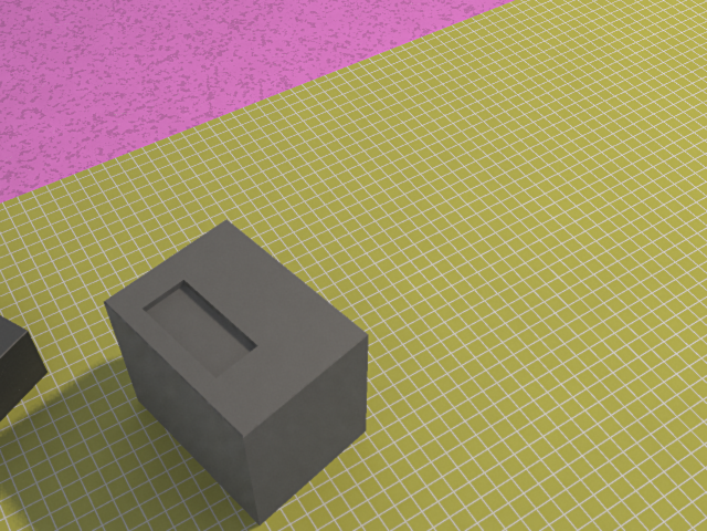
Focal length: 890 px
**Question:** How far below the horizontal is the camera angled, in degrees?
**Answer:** approx. 50 degrees

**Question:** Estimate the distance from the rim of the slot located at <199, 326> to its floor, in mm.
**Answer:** approx. 3 millimeters

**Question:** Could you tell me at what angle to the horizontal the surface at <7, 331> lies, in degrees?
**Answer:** approx. 0 degrees

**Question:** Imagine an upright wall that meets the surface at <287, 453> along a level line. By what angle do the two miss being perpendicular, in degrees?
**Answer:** approx. 90 degrees

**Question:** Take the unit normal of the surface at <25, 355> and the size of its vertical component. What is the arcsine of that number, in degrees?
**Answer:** approx. 0 degrees

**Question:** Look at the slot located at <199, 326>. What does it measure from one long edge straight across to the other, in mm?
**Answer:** approx. 22 millimeters

